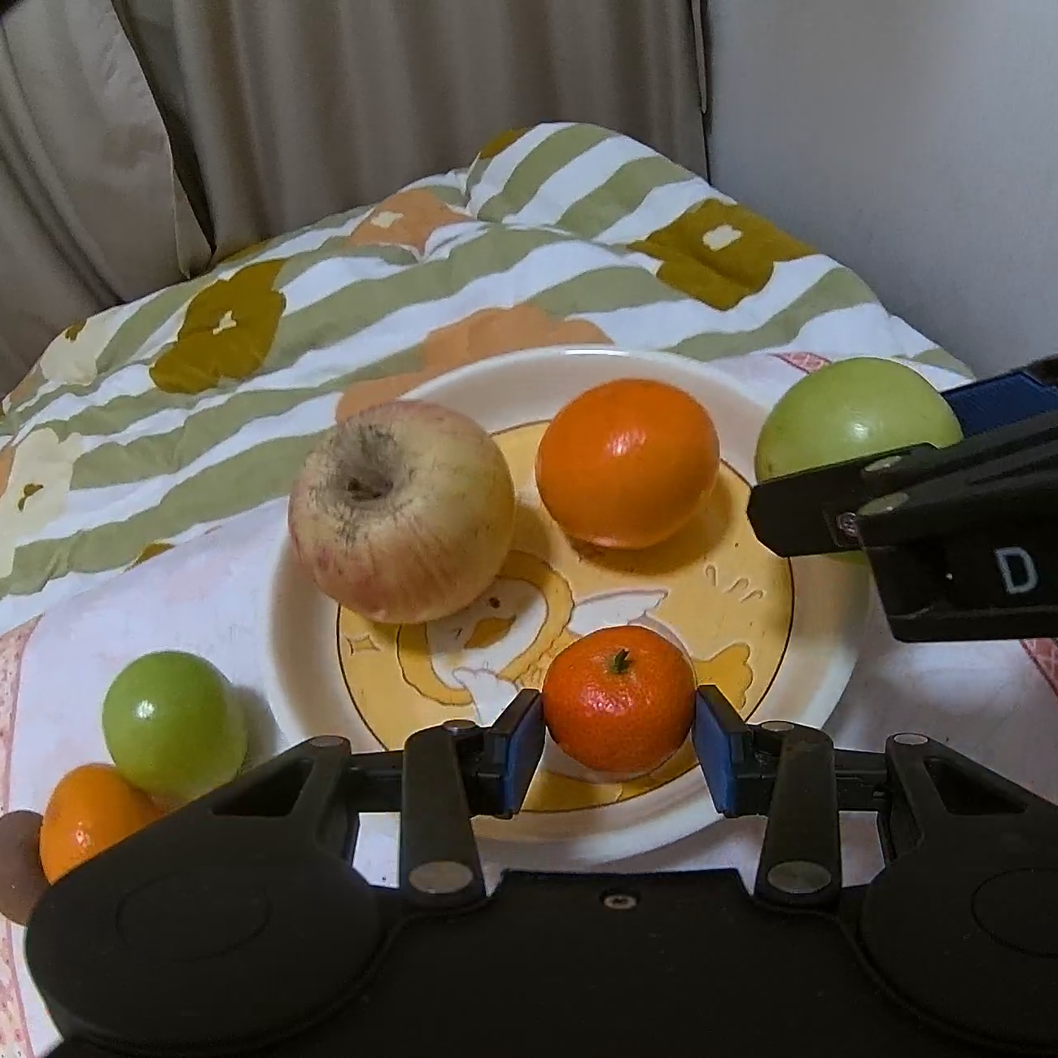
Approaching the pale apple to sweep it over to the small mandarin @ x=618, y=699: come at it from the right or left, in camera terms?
Left.

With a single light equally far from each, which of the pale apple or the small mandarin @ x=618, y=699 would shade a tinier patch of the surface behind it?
The small mandarin.

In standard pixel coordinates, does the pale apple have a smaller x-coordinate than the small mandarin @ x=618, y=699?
Yes.

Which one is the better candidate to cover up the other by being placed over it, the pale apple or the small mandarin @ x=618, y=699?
The pale apple.

